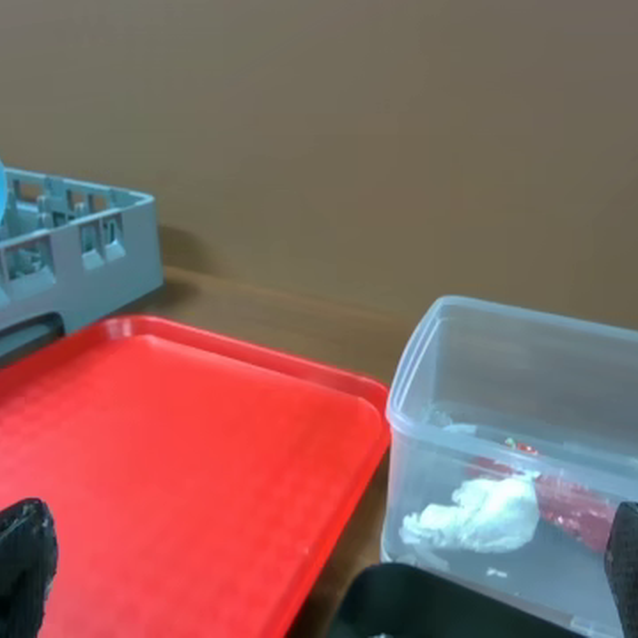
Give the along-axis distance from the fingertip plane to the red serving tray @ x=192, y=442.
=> about 26 cm
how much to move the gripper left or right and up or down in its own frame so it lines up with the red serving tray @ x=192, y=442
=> left: 10 cm and down: 18 cm
